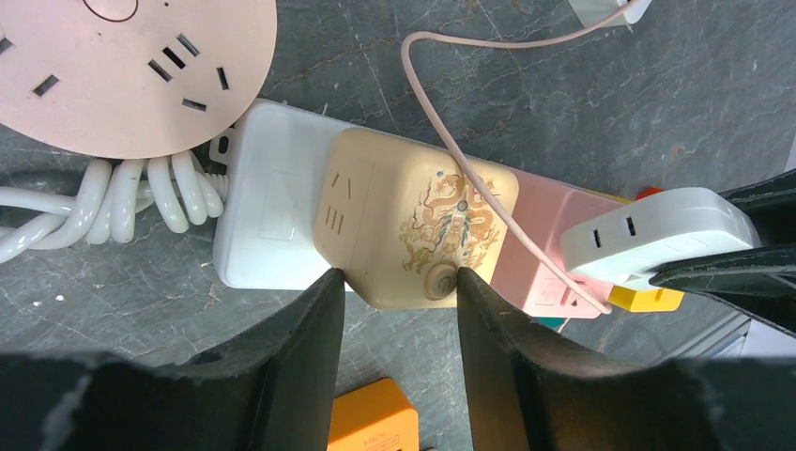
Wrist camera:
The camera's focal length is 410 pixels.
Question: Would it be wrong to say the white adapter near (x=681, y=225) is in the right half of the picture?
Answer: No.

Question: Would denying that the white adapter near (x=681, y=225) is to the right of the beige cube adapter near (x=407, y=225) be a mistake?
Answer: Yes.

